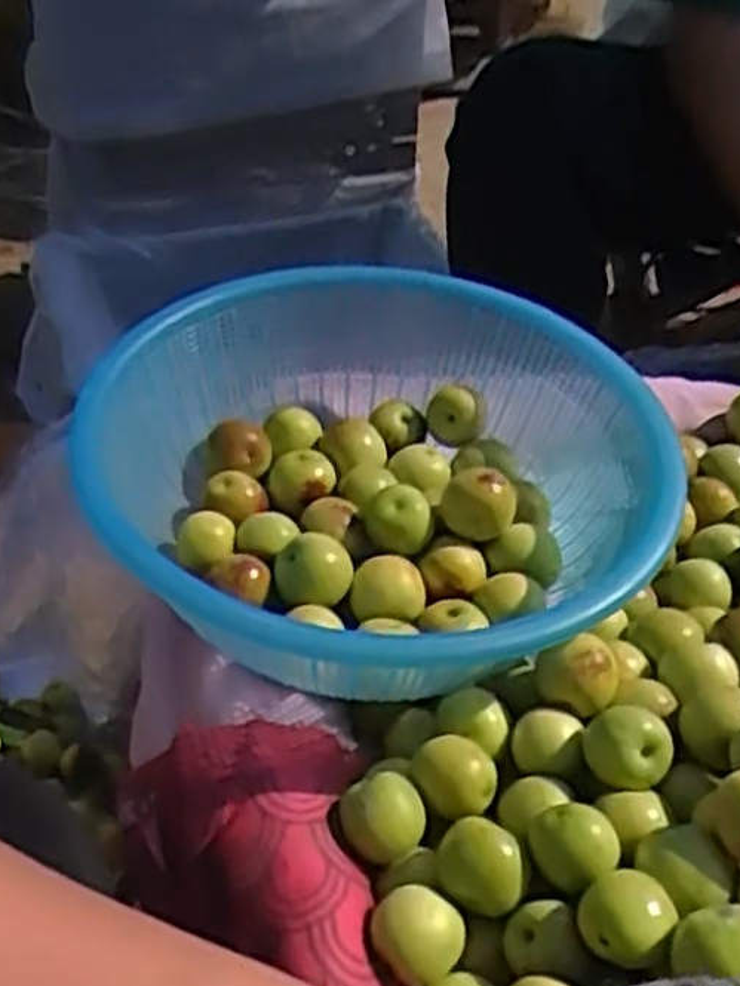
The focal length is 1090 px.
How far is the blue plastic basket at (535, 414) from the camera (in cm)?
53.6
